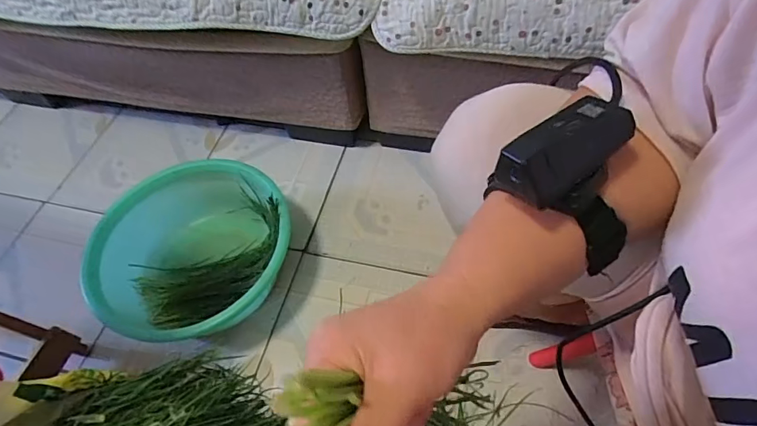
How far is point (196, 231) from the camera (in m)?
0.69
